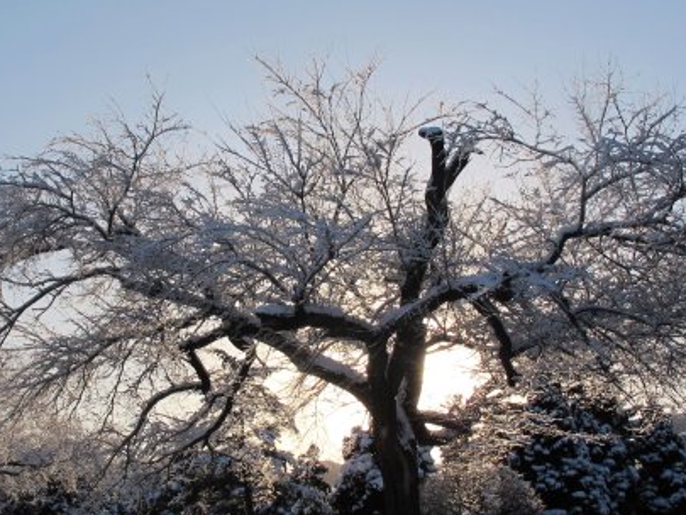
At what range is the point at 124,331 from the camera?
48.6 ft

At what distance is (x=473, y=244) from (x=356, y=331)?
7.57ft

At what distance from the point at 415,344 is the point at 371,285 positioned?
1.29 meters

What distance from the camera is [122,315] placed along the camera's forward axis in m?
15.0

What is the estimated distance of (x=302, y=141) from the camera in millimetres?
15733

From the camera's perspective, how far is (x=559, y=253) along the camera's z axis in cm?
1388

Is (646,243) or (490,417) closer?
(646,243)

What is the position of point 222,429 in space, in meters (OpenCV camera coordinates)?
(-2.42, 3.45, 18.51)

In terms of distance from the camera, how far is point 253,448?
72.2ft

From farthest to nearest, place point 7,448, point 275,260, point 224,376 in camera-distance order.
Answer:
point 7,448 > point 224,376 > point 275,260

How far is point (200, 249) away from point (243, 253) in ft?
2.02

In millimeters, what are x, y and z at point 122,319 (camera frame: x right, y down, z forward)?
(-3595, 1006, 15029)

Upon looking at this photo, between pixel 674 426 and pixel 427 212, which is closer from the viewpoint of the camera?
pixel 427 212

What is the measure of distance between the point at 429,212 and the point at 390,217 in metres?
0.83

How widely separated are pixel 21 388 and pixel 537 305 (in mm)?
8424

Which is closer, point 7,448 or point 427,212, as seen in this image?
point 427,212

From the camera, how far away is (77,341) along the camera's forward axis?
14.9m

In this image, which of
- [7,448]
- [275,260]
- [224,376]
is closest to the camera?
[275,260]

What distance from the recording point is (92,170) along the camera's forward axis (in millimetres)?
15329

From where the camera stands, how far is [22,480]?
97.1ft

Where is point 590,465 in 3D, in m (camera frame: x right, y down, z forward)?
(10.19, 8.58, 38.81)

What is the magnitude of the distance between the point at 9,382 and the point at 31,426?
11.1 ft

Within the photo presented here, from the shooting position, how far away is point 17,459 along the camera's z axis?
28.0 m
